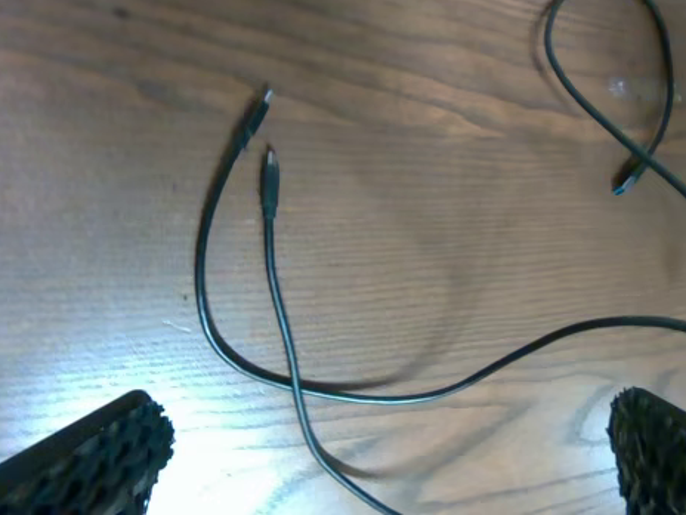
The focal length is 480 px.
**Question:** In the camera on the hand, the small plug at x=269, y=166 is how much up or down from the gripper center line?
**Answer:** up 0.3 centimetres

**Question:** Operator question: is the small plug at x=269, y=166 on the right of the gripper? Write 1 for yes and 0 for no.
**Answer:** 0

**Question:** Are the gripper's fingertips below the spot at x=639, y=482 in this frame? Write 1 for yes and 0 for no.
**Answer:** 0

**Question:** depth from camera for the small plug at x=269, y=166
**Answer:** approximately 24.2 centimetres

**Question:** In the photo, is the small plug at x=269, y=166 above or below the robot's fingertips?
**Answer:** above

